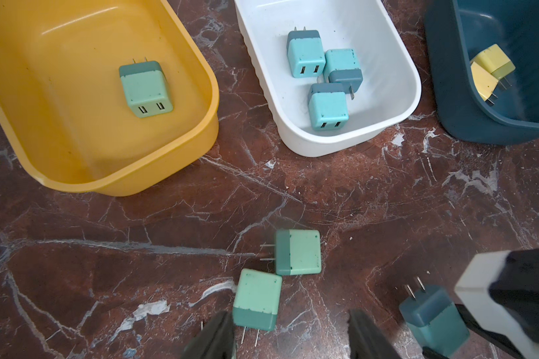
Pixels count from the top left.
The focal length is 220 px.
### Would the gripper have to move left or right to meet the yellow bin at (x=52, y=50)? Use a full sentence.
To grasp the yellow bin at (x=52, y=50), the jaws have to slide left.

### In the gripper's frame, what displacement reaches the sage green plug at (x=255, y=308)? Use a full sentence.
The TCP reaches the sage green plug at (x=255, y=308) after a tool-frame translation of 3.2 centimetres left, 8.8 centimetres down and 7.4 centimetres forward.

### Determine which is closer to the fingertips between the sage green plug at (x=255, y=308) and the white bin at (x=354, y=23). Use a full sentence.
Between the sage green plug at (x=255, y=308) and the white bin at (x=354, y=23), the closer to the fingers is the sage green plug.

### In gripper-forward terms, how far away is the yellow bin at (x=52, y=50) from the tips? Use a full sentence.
Moving straight along its axis, the tool tip reaches the level of the yellow bin at (x=52, y=50) after 23.6 centimetres.

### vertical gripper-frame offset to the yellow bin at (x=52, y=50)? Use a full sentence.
In the wrist view, the vertical jog that puts the tool tip in line with the yellow bin at (x=52, y=50) is 11.4 centimetres up.

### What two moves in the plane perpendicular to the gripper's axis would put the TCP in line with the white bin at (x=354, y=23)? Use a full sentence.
The sideways and vertical offset from the gripper's axis to the white bin at (x=354, y=23) is 8.5 centimetres right and 14.7 centimetres up.

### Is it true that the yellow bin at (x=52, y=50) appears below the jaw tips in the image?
No.

